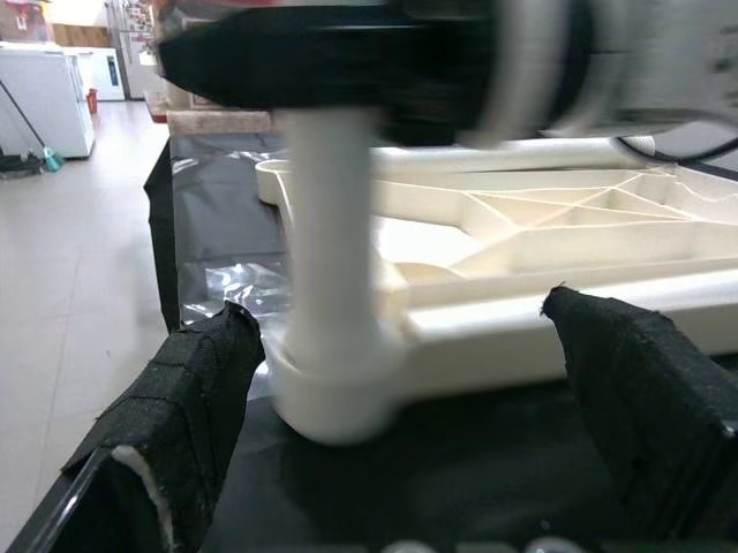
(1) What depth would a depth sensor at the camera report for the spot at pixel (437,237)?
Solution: approx. 13 in
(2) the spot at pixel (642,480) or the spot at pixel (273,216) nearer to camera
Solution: the spot at pixel (642,480)
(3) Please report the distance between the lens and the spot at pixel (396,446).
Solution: approx. 7 in
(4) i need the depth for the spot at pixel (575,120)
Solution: approx. 6 in
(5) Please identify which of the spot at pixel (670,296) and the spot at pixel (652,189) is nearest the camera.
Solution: the spot at pixel (670,296)
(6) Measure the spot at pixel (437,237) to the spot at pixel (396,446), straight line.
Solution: approx. 7 in
